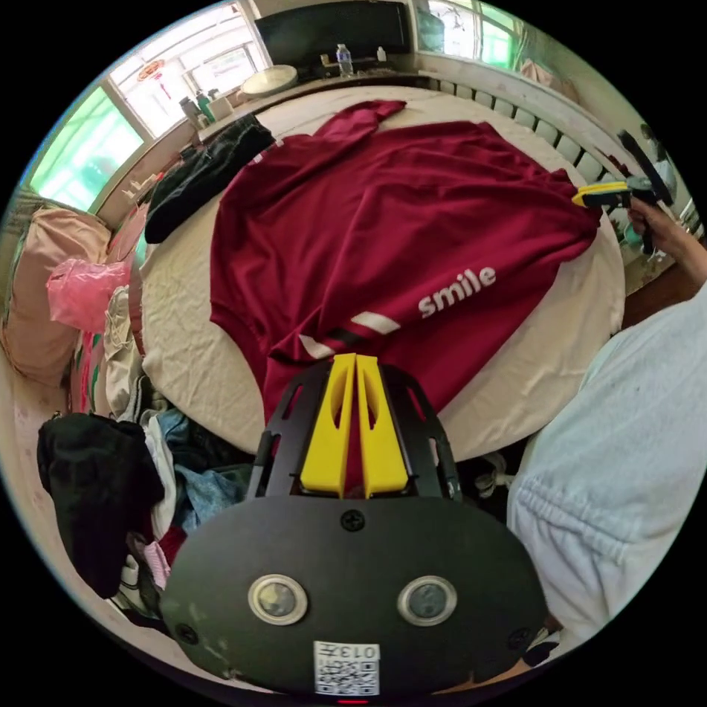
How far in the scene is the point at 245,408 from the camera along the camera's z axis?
0.19 meters

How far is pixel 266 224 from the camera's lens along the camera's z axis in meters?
0.23

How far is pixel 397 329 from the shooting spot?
175mm

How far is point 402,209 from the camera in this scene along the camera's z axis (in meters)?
0.20

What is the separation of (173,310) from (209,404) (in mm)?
166

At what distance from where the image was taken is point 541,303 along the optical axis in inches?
6.79

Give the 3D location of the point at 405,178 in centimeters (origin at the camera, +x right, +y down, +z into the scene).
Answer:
(7.0, -24.2, 22.4)

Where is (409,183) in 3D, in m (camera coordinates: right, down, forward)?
(0.073, -0.225, 0.219)

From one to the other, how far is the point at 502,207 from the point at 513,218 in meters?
0.02

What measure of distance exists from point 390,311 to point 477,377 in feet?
0.33

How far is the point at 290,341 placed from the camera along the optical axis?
0.590 ft

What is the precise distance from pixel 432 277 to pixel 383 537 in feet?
0.65

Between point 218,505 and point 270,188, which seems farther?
point 270,188

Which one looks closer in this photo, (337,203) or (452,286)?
(452,286)

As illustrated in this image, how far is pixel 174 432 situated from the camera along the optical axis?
0.19 metres

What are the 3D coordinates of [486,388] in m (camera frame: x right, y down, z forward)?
(0.122, 0.031, 0.167)

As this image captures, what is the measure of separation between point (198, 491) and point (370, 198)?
0.41 meters

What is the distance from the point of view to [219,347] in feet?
0.70

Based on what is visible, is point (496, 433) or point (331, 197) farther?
point (331, 197)

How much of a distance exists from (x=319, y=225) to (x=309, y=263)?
5.8 centimetres

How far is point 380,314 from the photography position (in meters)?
0.17
